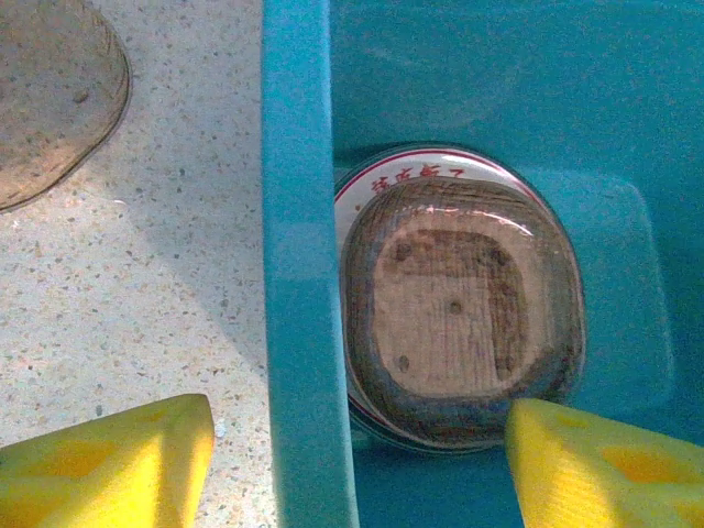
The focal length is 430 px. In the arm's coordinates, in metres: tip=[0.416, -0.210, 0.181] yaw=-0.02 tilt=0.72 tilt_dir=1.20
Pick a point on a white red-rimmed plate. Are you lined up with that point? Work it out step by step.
White red-rimmed plate: at (356, 187)
Going straight down, the gripper lands at: (277, 375)
Gap right in the image ≈ 0.034 m
Gap up in the image ≈ 0.101 m
Image right, in the arm's axes = (cos(yaw), sin(yaw)) = (cos(-0.02), sin(-0.02)) = (1.000, -0.020)
Image up, in the arm's axes = (-sin(yaw), cos(yaw)) = (0.020, 1.000)
Move = gap right × image right + gap up × image up = 0.034 × (1.000, -0.020) + 0.101 × (0.020, 1.000) = (0.036, 0.100) m
Target = tip + move = (0.416, -0.210) + (0.036, 0.100) = (0.452, -0.110) m
Length of the move = √(0.036² + 0.100²) = 0.106 m
Lined up (within 0.02 m)? 0.106 ≥ 0.02, so no
